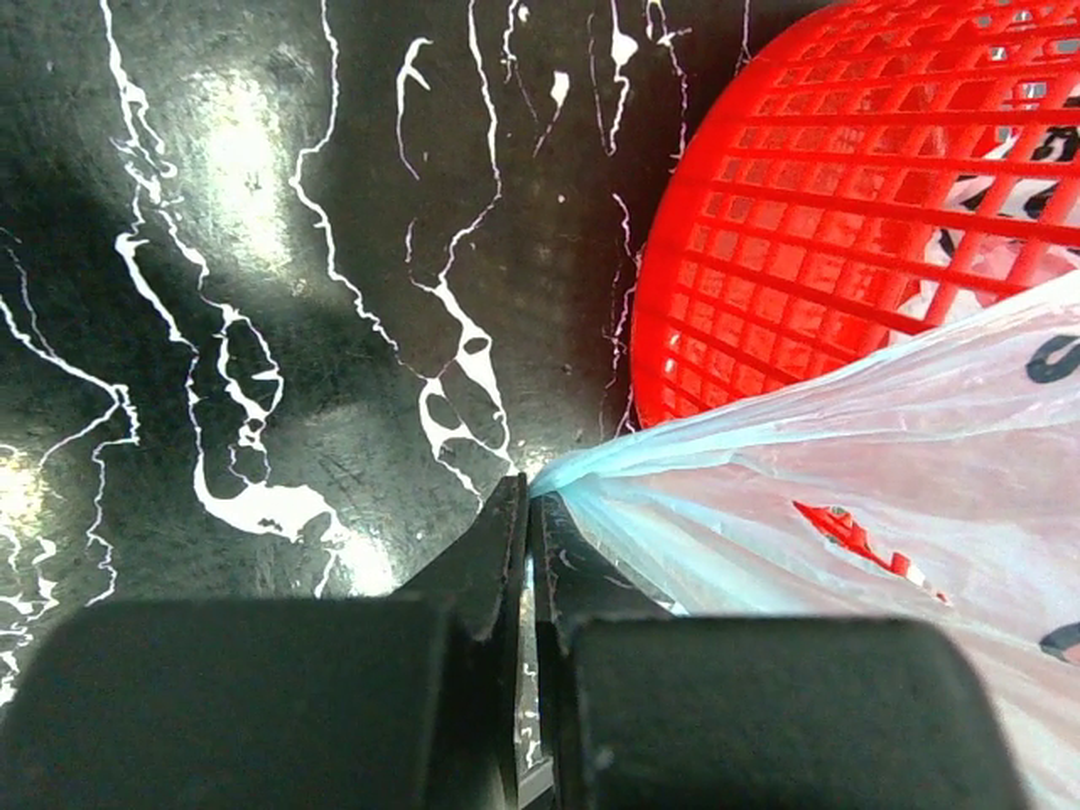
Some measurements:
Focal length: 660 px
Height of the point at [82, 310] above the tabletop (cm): 0.0
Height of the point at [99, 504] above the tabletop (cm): 0.0
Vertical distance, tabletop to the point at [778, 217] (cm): 4.4
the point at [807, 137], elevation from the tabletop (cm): 4.0
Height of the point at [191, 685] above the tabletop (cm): 11.0
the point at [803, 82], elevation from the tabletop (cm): 3.0
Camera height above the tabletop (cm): 14.0
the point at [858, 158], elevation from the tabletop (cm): 5.7
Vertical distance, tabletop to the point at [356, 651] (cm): 11.4
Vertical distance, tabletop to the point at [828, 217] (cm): 5.6
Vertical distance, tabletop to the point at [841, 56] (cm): 3.5
